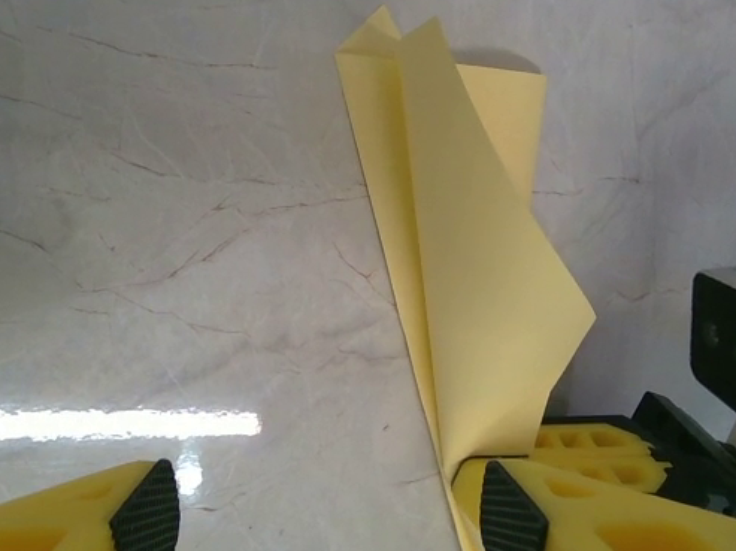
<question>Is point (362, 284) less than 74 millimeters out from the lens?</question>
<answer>no</answer>
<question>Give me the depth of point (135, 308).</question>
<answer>129 millimeters</answer>
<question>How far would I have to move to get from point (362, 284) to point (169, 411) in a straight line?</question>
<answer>62 millimeters</answer>
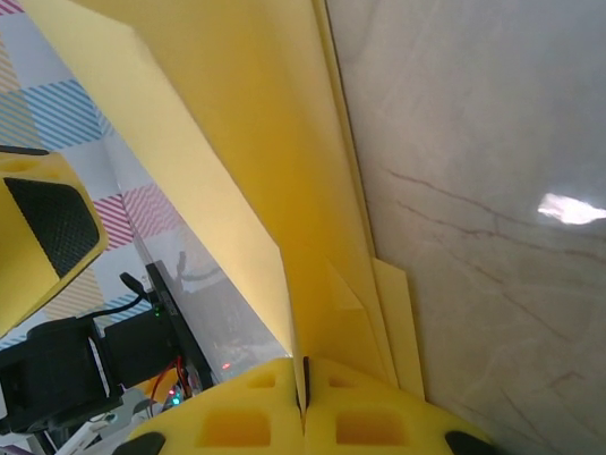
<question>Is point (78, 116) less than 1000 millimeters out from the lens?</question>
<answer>yes</answer>
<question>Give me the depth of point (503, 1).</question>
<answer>39 millimeters</answer>
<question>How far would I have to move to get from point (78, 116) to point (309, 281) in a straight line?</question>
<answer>622 millimeters</answer>
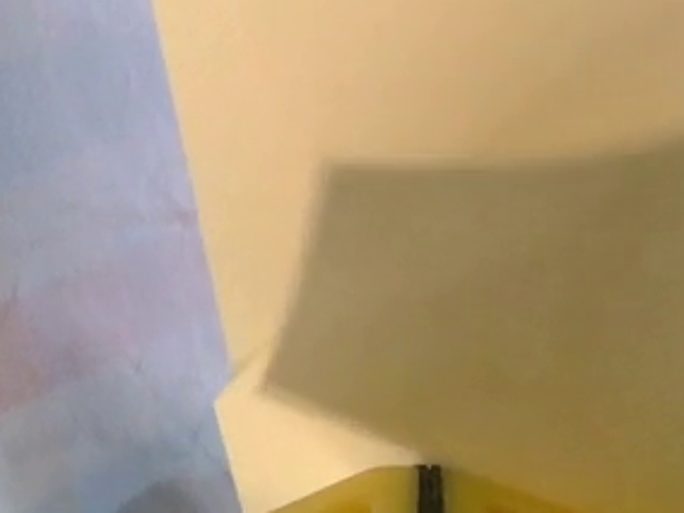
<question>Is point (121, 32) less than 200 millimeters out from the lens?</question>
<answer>yes</answer>
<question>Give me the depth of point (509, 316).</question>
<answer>78 millimeters</answer>
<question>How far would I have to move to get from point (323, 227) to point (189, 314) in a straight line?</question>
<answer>40 millimeters</answer>
